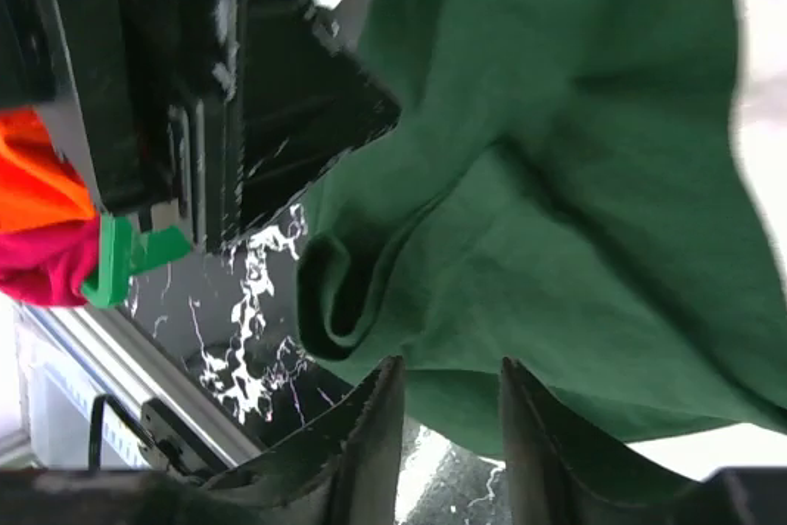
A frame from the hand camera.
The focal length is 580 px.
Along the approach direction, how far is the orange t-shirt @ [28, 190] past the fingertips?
5.5 in

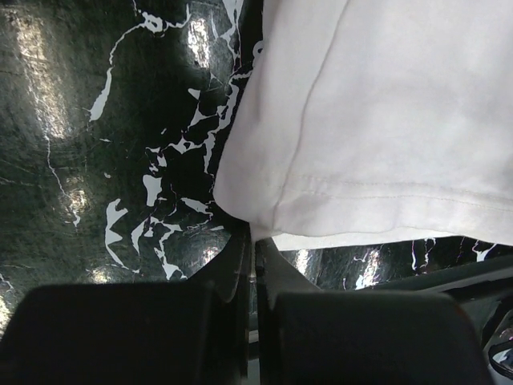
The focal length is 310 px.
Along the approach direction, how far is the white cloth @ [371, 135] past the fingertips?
0.9 in

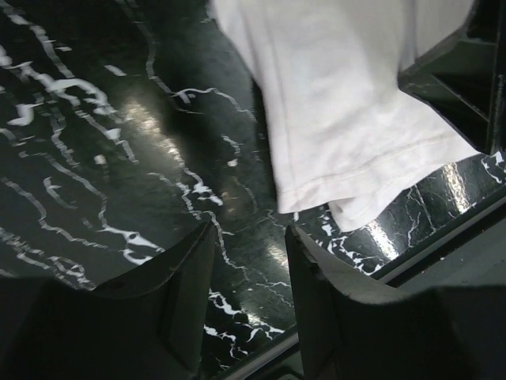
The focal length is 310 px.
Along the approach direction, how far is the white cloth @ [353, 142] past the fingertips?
3.5 in

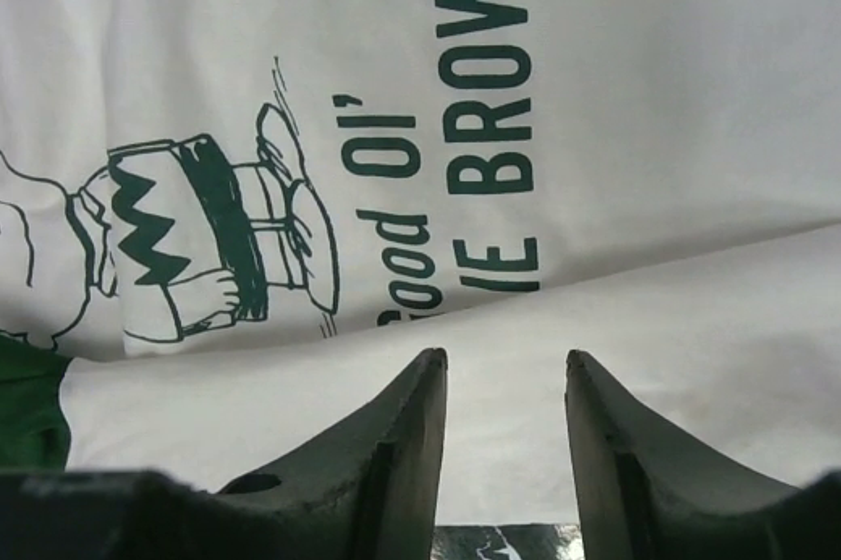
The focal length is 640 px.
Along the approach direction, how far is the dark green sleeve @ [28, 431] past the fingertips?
1.9 in

